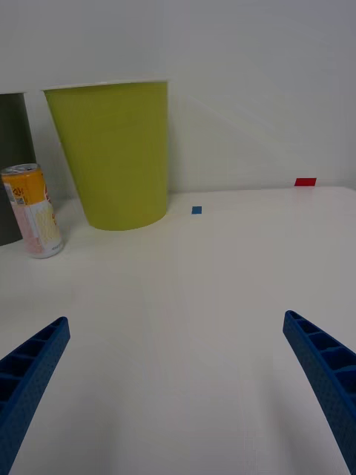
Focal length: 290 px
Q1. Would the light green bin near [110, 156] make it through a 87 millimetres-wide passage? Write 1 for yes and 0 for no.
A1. 0

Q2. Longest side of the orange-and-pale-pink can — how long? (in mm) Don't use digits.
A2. one hundred forty millimetres

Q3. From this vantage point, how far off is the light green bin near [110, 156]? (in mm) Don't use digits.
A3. four hundred forty-one millimetres

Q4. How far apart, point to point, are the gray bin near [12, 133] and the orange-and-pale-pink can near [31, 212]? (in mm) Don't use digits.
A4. one hundred thirty-seven millimetres

